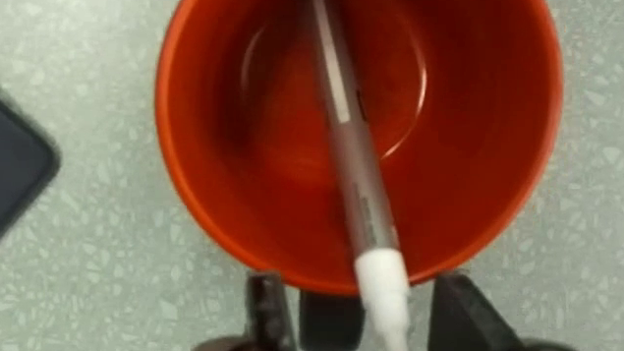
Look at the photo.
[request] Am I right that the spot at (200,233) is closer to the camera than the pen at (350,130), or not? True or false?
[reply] False
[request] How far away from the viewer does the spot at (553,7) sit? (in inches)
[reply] That's 9.7 in.
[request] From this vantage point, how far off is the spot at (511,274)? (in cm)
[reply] The camera is 26.2 cm from the spot at (511,274).
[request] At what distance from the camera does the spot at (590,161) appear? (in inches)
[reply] The spot at (590,161) sits about 10.1 in away.
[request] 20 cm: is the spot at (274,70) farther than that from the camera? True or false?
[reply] True
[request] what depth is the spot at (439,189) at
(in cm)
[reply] Maybe 21.8 cm.
